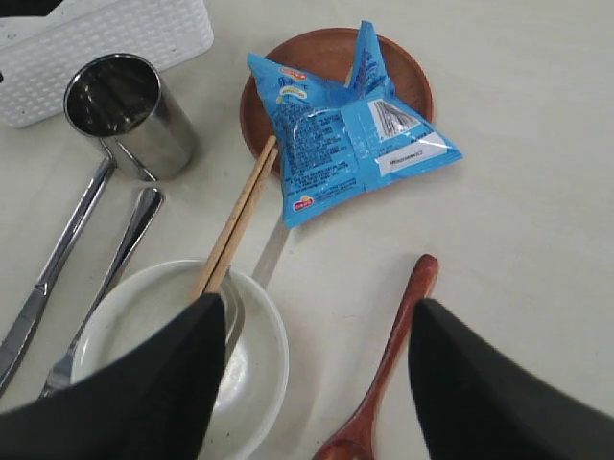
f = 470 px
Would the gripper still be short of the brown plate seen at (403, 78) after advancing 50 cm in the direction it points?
No.
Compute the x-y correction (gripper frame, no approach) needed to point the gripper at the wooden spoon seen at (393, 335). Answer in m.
Right: 0.059 m / down: 0.117 m.
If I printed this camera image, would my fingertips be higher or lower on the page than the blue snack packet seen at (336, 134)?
Lower.
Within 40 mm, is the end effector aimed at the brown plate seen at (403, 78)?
No.
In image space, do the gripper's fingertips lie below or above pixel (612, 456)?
Above.
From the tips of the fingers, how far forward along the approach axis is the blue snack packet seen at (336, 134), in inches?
8.3 in.
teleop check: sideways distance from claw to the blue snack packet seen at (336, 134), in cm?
Right: 2.1 cm.
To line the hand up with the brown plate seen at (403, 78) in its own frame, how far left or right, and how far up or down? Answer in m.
Right: 0.080 m / up: 0.041 m.
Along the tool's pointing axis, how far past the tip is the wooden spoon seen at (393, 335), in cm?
16.9 cm.
